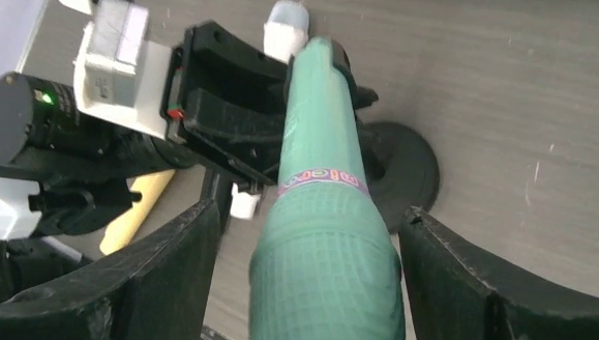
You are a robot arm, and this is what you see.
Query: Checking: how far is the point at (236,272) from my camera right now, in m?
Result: approximately 0.492 metres
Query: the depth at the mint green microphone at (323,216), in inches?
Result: approximately 4.7 inches
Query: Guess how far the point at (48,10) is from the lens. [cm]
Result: approximately 69.0 centimetres
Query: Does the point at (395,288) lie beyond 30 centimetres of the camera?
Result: nope
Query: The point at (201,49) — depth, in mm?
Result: approximately 264 millimetres
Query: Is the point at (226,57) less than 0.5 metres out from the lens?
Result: yep
